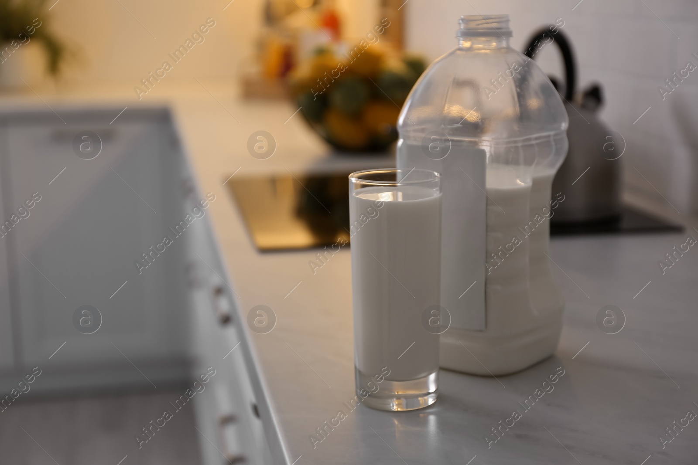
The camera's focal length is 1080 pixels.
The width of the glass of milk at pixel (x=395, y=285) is 0.064m.
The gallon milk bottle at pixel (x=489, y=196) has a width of 0.125m.
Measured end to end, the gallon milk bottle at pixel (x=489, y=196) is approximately 0.275m.
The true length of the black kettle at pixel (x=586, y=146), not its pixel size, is 0.217m.
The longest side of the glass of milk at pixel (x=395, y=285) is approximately 0.177m.
